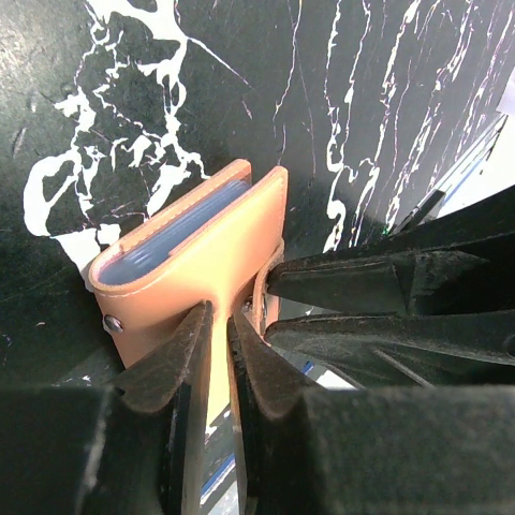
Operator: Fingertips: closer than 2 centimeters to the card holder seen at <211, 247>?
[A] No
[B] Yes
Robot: [A]
